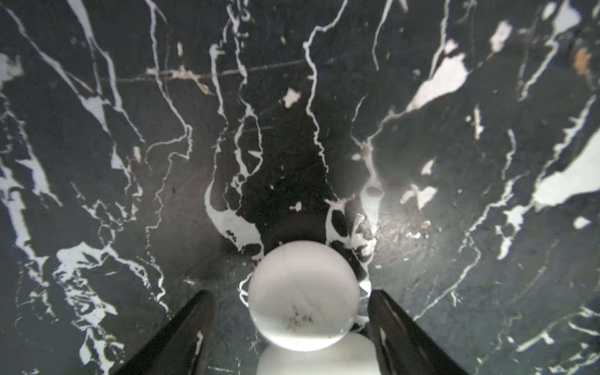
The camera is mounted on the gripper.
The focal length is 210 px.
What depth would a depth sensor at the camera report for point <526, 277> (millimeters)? 106
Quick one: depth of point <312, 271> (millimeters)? 84
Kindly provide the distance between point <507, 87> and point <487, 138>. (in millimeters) 17
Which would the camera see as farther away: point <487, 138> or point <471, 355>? point <471, 355>
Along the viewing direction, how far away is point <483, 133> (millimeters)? 83
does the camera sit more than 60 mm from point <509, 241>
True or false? true
